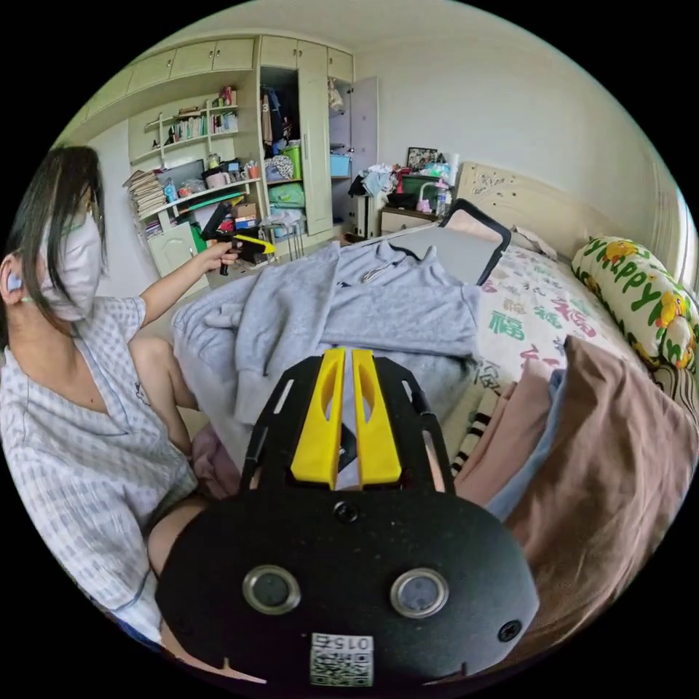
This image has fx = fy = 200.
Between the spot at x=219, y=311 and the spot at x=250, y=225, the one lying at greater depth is the spot at x=250, y=225.
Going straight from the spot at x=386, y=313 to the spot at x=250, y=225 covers 229.5 cm.
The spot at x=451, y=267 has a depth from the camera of 68.5 cm.
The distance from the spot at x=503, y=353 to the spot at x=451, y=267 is 45.3 cm.
